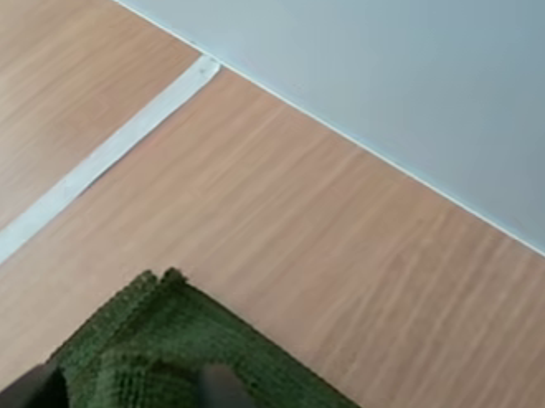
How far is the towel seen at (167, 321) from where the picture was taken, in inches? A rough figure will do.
about 8 inches
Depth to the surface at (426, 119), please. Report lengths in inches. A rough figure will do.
about 8 inches
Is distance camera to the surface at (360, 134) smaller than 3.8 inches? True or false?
false
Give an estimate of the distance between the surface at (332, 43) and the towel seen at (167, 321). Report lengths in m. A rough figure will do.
about 0.10 meters
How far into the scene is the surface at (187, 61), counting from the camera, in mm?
about 262 millimeters
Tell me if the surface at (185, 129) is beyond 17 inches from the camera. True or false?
false
